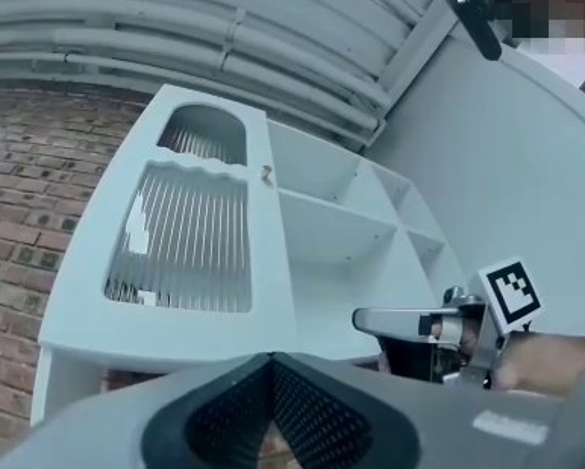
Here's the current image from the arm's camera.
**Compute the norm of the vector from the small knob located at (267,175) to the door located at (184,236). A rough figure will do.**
21 centimetres

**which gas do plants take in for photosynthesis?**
Carbon dioxide

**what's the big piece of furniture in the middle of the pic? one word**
Cabinet

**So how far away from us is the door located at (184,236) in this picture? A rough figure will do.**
30 centimetres

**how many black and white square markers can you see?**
There is one black and white square marker.

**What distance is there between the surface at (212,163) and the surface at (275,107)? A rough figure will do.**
98 centimetres

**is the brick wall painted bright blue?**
No, it's brownish.

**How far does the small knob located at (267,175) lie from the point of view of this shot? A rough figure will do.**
44 centimetres

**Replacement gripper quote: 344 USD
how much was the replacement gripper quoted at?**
The replacement gripper was quoted at 344 USD.

